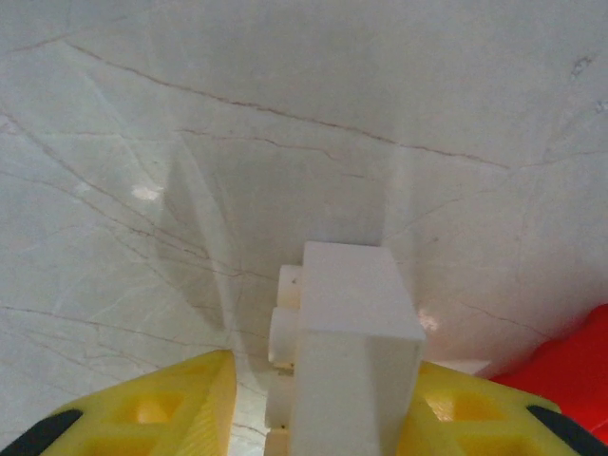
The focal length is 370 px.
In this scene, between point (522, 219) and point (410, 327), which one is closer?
point (410, 327)

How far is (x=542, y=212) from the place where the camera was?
0.275 feet

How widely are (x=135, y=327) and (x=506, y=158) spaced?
0.094m

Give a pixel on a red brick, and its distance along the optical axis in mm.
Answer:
[570,370], 84 mm

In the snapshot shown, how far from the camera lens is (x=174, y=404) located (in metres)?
0.070

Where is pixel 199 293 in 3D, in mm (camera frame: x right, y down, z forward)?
(-23, 15, 89)

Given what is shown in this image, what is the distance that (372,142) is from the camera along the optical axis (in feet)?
0.251

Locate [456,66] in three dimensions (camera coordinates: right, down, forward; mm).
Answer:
(30, -31, 71)

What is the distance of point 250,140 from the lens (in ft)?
0.247

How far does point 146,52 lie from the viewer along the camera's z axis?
0.069 meters

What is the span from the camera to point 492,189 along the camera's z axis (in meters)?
0.081

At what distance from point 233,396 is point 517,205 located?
0.080 meters

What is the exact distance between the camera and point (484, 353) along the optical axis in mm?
99

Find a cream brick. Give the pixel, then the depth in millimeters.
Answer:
(356, 351), 59 millimeters

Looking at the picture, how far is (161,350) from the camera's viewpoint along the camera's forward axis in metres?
0.095

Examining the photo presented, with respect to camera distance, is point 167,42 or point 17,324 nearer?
point 167,42

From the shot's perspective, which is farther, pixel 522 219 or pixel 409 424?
pixel 522 219

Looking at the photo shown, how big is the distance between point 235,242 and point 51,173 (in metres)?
0.040

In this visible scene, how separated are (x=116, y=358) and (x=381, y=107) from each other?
8.8 centimetres
